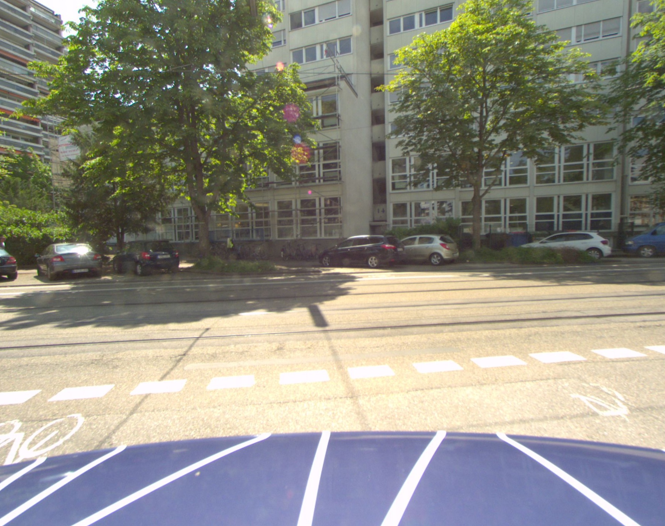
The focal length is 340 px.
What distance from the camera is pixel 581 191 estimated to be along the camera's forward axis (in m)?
25.8

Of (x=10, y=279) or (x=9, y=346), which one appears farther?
(x=10, y=279)

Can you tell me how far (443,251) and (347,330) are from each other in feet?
36.1

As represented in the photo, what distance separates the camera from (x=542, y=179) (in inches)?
1197

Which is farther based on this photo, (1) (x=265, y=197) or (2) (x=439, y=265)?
(1) (x=265, y=197)

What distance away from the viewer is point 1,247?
16.6 meters

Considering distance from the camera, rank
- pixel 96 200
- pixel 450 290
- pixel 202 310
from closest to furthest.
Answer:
pixel 202 310 → pixel 450 290 → pixel 96 200

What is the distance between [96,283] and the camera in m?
13.2

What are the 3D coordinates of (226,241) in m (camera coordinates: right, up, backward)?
(-8.35, 1.66, -26.49)

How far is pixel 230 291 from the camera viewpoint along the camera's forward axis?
10.2 m

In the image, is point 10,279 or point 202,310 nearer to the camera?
point 202,310

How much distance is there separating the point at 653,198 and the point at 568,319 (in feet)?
92.0

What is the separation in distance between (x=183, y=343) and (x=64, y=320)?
3638mm

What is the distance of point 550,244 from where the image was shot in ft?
55.8

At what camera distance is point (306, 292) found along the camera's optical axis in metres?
9.39

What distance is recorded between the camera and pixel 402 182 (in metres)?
28.5

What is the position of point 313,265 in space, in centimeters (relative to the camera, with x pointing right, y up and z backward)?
(-107, -17, -1888)

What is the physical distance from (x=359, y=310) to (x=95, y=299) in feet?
24.6

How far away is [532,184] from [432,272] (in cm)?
1827

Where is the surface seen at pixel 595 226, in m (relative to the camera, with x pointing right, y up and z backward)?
(19.68, 2.71, -25.82)

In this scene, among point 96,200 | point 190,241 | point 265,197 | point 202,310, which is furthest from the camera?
point 190,241

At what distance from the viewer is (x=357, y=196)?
25.4 meters

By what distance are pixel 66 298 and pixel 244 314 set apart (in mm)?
6627
